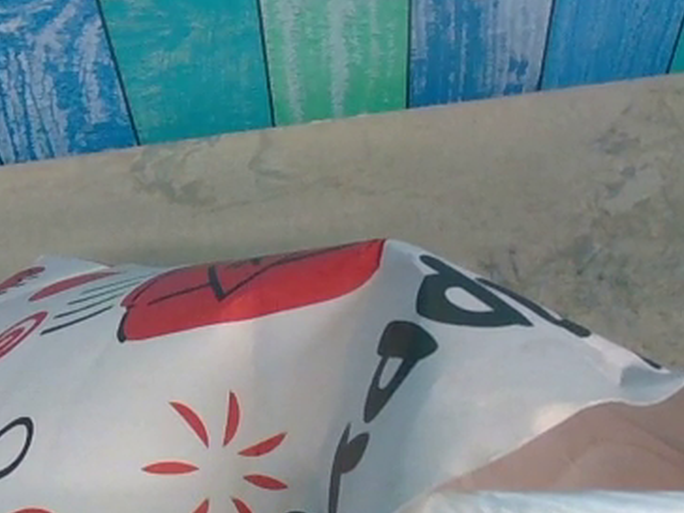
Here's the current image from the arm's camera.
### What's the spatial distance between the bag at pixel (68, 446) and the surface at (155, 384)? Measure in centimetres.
1.9

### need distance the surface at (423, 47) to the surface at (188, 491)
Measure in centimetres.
42.2

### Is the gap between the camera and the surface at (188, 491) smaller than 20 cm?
Yes.

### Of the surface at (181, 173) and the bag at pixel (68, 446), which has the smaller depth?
bag at pixel (68, 446)

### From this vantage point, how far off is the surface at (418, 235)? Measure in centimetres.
42.3

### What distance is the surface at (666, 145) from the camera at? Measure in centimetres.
46.8

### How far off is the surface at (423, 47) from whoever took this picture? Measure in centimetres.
49.6

